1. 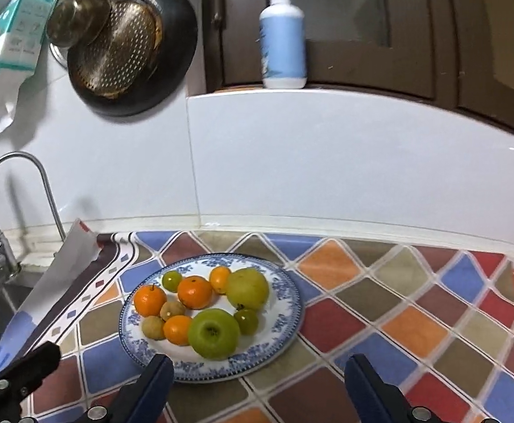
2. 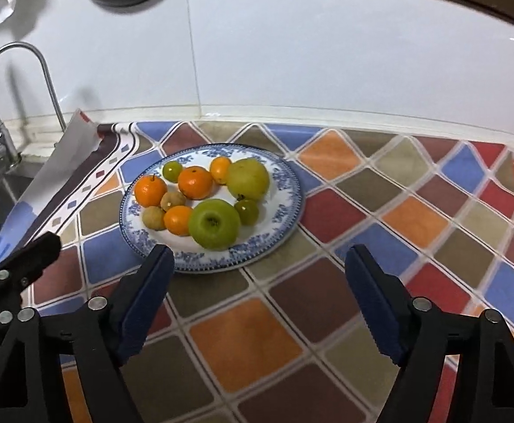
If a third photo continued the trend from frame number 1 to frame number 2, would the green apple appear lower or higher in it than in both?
higher
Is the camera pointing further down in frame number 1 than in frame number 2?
no
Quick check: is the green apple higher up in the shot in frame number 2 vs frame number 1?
yes
